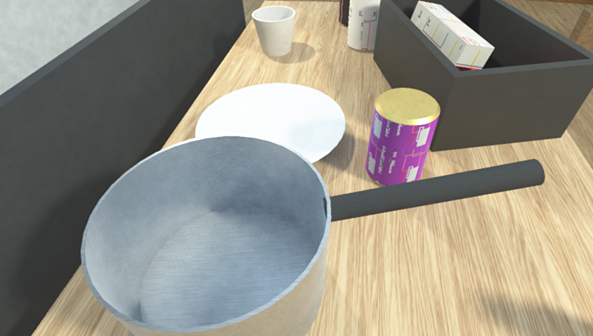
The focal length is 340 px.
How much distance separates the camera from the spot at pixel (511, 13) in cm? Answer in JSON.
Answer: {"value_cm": 56.1}
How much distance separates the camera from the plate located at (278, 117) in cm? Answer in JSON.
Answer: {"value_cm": 56.4}
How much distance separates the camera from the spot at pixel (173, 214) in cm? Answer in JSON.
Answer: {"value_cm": 38.8}
